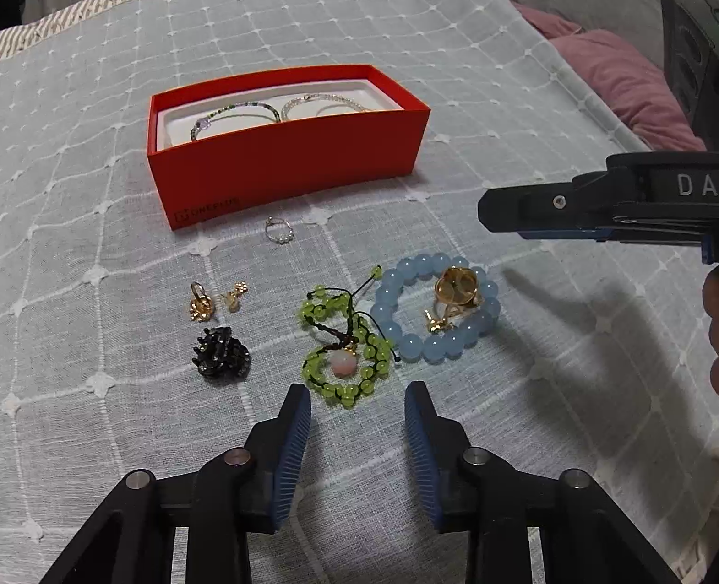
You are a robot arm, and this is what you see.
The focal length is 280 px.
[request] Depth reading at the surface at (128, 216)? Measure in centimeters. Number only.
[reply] 18.5
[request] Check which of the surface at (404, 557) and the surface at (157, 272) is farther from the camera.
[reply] surface at (157, 272)
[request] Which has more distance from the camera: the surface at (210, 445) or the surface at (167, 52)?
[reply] surface at (167, 52)
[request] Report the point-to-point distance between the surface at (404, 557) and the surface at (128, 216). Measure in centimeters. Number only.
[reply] 25.1
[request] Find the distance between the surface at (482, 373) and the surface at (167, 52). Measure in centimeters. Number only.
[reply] 63.9
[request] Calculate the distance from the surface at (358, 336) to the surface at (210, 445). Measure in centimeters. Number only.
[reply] 8.6
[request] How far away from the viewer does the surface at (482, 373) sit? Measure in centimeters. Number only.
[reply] 15.6
